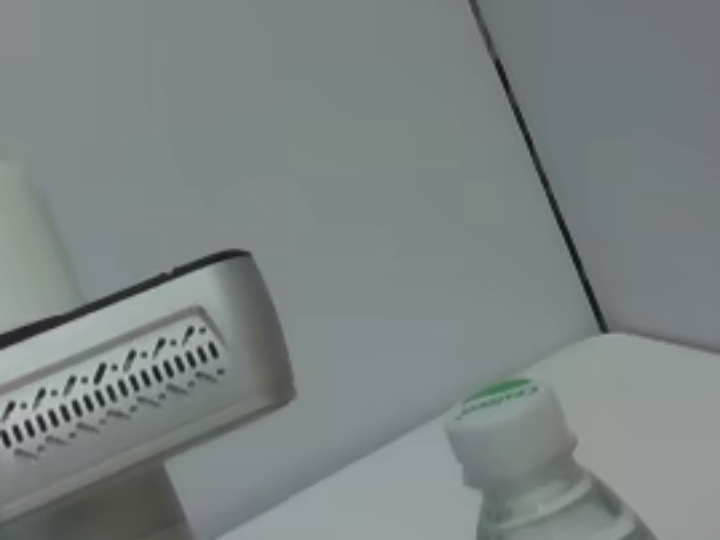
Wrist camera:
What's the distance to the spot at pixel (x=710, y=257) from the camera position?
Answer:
Looks like 89 cm.
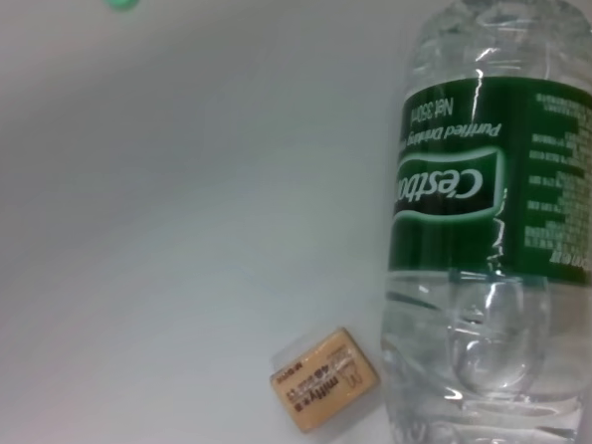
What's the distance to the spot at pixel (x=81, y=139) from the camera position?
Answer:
Looks like 25 cm.
